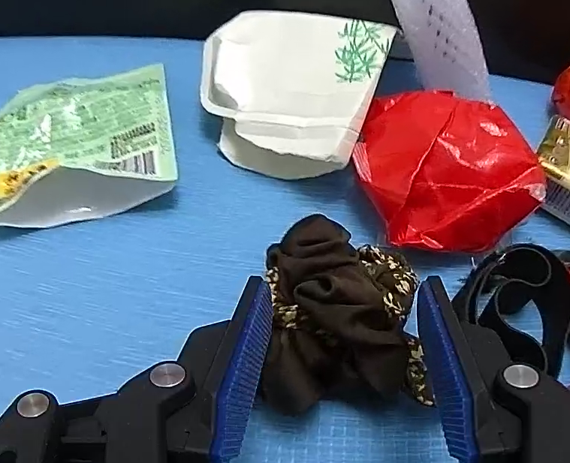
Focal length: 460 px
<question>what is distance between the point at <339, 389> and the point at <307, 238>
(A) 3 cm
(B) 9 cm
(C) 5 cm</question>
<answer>C</answer>
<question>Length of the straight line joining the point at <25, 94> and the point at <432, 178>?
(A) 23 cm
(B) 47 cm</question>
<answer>A</answer>
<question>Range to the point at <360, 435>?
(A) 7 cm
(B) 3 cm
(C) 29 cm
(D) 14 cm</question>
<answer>D</answer>
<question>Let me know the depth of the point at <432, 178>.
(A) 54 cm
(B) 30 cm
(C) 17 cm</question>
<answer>C</answer>
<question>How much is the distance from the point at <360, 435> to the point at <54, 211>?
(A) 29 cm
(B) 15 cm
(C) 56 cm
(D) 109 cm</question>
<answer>B</answer>
